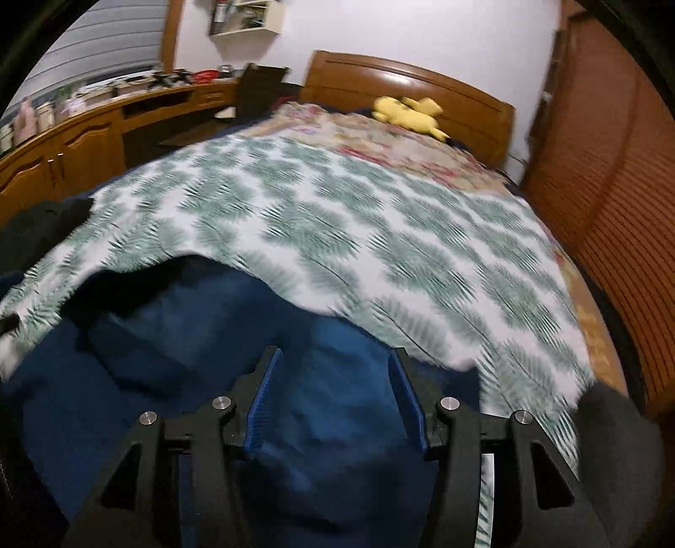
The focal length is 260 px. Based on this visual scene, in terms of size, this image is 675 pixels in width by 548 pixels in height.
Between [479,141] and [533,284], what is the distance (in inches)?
58.89

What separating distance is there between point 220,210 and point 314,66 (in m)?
1.650

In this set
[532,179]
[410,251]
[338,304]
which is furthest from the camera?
[532,179]

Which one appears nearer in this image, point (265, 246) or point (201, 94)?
point (265, 246)

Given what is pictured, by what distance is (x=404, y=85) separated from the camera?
4.396 feet

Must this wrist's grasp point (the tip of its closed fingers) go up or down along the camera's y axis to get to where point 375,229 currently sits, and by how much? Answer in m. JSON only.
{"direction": "up", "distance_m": 0.138}

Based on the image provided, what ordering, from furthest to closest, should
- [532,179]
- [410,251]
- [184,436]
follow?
[532,179] → [410,251] → [184,436]

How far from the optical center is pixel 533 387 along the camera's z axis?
0.272 m

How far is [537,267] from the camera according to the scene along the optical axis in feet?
1.571

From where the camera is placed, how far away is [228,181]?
0.567 meters

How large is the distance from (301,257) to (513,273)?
0.428 meters

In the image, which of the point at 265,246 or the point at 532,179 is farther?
the point at 532,179

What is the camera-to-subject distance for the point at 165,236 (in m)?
0.388

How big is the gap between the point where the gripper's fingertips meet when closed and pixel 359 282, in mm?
256

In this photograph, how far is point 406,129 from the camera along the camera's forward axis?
1.364 metres

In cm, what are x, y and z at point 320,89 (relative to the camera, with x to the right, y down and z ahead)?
(-11.1, -132.6, 145.2)

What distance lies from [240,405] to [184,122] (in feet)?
5.739

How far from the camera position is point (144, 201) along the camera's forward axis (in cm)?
45.9

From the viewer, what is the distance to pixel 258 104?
1.216 m

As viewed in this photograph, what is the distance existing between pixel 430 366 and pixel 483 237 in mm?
417

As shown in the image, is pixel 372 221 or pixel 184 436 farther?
pixel 372 221

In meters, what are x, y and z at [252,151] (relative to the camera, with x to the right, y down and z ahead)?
(-0.274, -0.427, 0.756)

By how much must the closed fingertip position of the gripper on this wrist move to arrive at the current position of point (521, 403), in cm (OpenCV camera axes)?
(24.2, 12.3, 12.7)

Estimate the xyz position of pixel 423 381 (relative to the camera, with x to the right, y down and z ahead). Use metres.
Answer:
(0.033, 0.038, 0.091)

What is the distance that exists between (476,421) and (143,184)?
0.767 metres

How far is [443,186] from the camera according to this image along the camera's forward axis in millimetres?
799

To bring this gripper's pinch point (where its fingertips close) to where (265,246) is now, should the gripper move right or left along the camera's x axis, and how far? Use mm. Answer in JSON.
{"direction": "left", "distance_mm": 114}
